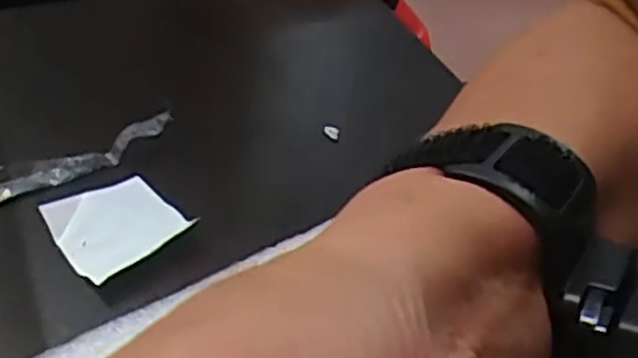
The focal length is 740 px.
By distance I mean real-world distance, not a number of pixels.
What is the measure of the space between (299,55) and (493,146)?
9.60 inches

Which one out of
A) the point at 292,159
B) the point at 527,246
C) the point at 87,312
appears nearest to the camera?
the point at 527,246

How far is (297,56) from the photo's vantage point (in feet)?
1.38

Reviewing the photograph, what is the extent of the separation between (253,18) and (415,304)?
1.085ft

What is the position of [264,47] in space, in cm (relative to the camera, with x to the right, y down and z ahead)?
(-3.2, -7.7, 42.9)

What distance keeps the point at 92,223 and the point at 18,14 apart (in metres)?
0.21

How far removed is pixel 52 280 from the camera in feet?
0.86

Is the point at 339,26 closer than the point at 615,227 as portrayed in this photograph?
No

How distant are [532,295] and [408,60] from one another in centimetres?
24.9

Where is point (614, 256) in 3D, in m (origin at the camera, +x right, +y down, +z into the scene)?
(0.074, 0.020, 0.186)

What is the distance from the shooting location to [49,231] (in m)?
0.27

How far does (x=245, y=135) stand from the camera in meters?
0.45

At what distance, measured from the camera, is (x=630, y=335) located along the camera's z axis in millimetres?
162

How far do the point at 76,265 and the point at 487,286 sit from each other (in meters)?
0.16

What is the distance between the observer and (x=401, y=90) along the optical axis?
0.42 m

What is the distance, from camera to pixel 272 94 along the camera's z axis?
17.25 inches

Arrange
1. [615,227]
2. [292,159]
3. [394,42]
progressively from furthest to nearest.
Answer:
1. [292,159]
2. [394,42]
3. [615,227]

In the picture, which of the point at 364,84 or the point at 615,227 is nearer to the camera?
the point at 615,227

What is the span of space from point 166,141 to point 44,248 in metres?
0.18

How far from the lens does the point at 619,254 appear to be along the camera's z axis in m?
0.19

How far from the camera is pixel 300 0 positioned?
1.498ft

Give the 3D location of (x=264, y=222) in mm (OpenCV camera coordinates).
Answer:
(-35, 27, 467)

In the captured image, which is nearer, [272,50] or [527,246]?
[527,246]
